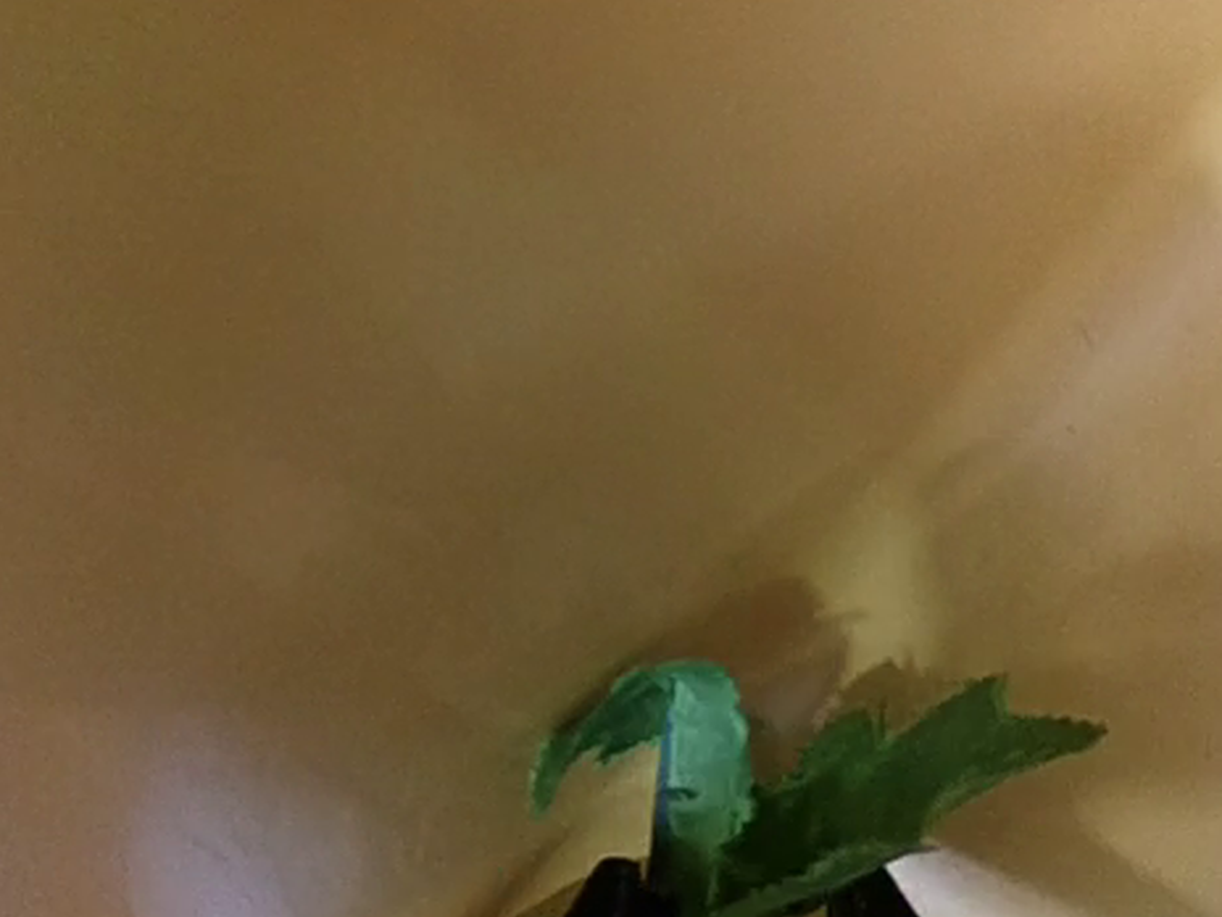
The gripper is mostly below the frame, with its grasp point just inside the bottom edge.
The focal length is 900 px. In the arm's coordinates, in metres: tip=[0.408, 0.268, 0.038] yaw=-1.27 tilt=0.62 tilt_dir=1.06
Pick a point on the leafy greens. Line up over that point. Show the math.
Leafy greens: pixel (749, 833)
Spot straight below the gripper: (736, 897)
Gap right in the picture ≈ 0.003 m
Gap up in the picture ≈ 0.010 m
Picture right, in the arm's axes = (cos(yaw), sin(yaw)) = (cos(-1.27), sin(-1.27)) = (0.296, -0.955)
Picture up, in the arm's axes = (-sin(yaw), cos(yaw)) = (0.955, 0.296)
Move = gap right · picture right + gap up · picture up = 0.003 · (0.296, -0.955) + 0.010 · (0.955, 0.296) = (0.010, 0.000) m
New position = tip + move = (0.408, 0.268) + (0.010, 0.000) = (0.418, 0.268) m
Length of the move = √(0.010² + 0.000²) = 0.010 m
Lined up to begin with (within 0.02 m)? 0.010 < 0.02, so yes
